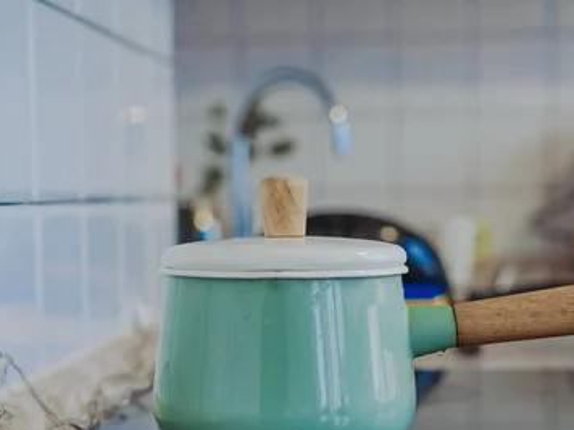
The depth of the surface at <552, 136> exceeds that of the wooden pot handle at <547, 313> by 2.01 m.
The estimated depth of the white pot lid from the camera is 1.08 m.
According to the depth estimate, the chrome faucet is 2.36 m from the camera.
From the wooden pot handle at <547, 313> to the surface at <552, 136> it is 2.05 m.
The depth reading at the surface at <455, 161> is 3.18 m.
